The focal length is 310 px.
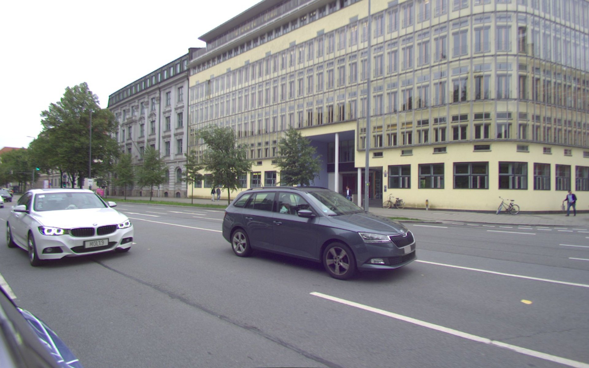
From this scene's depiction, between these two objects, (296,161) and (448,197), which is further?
(448,197)

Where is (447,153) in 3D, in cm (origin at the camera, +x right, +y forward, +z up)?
(1173, 2277, 211)

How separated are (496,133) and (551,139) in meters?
5.22

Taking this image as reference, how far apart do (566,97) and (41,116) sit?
68453mm

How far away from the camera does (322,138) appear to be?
3282 centimetres

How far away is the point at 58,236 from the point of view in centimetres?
657

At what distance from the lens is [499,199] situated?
21.3 m

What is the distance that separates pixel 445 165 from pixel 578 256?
17.2m

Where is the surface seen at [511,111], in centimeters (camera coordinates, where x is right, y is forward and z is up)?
(1557, 2149, 486)

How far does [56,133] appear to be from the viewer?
51.1 m

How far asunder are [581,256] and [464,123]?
58.3 ft

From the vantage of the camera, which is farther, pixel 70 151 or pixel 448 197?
pixel 70 151

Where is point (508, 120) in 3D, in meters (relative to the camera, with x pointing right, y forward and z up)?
(15.16, 21.25, 4.24)

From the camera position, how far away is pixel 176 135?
49.4 m

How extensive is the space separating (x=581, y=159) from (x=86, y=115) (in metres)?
65.1

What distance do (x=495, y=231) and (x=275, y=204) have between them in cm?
944

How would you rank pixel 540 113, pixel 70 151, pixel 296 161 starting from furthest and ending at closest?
pixel 70 151 → pixel 540 113 → pixel 296 161

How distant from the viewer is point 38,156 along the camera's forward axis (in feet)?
159

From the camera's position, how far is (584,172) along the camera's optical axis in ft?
87.4

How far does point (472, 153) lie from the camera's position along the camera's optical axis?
862 inches

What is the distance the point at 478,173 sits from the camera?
21.9 m

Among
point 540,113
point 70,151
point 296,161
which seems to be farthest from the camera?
point 70,151

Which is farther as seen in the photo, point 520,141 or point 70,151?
point 70,151
